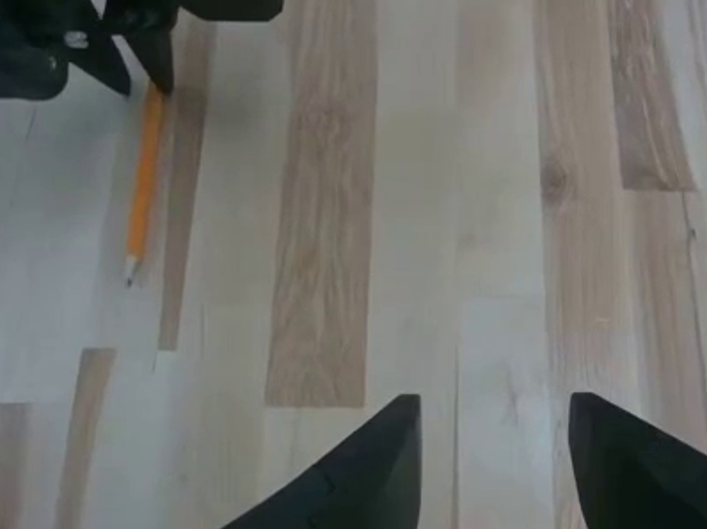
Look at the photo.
Q1. In which direction and by how much should the end effector translate sideways to align with the orange pencil? Use a full sentence.
A1. With respect to the gripper tips, the lateral displacement of the orange pencil is 6.5 in to the left.

Q2. Project the fingertip-to-orange pencil vector onto the approach axis: how long is it? Use a full sentence.
A2. The orange pencil lies ahead of the gripper tips, along the gripper axis, by 8.9 in.

